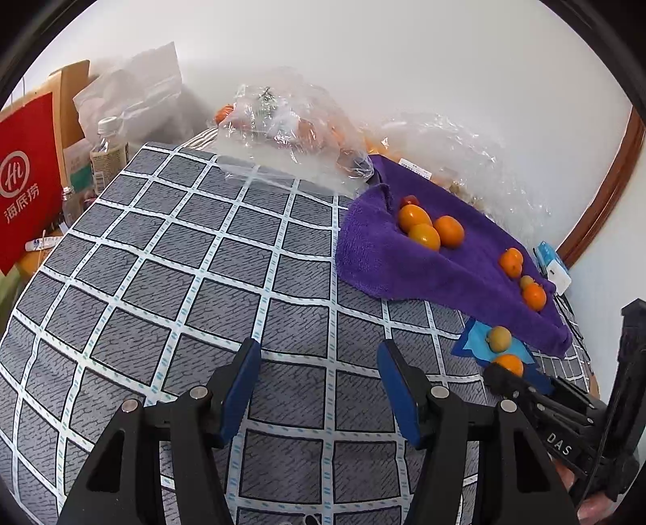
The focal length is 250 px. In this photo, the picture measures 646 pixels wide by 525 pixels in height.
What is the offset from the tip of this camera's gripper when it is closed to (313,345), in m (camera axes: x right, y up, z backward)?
(-0.003, -0.001, -0.003)

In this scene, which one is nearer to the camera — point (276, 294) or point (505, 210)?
point (276, 294)

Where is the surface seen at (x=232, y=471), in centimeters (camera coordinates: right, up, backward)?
(-3.7, -8.1, -7.7)

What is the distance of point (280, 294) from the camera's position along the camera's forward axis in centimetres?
15.0

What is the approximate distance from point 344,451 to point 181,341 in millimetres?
97

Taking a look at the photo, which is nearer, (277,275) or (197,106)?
(277,275)

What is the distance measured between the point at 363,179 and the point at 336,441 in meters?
0.236

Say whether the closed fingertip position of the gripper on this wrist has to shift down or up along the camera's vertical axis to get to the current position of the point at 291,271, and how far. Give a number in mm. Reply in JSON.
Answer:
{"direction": "up", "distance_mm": 41}

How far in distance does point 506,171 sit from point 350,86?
0.364 meters

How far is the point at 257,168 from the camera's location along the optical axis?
219 mm

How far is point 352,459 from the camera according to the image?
0.317 feet

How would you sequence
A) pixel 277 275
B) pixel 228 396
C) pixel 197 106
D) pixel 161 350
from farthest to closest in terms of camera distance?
pixel 197 106 → pixel 277 275 → pixel 161 350 → pixel 228 396

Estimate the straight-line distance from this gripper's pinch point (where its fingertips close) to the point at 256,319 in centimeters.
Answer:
3.7

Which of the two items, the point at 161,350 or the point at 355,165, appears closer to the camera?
the point at 161,350

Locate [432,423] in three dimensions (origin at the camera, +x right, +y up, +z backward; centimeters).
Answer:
(3.5, -4.4, -6.2)

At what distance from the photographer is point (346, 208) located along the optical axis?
237 mm

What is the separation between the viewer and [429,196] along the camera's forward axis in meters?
0.322

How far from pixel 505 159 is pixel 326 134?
1.409ft

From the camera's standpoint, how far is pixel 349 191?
25.4 cm

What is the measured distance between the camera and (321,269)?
173 millimetres

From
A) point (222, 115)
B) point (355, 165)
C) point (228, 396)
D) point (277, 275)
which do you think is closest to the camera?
point (228, 396)

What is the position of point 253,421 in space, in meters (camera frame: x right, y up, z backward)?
(-0.030, -0.064, -0.097)

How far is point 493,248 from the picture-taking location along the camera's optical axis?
33.6cm

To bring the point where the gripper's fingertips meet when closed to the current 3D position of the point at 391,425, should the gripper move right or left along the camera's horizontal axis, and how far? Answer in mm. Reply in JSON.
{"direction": "right", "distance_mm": 40}

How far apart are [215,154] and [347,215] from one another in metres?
0.154

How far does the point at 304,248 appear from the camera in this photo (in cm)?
18.3

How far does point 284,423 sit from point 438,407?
0.231 ft
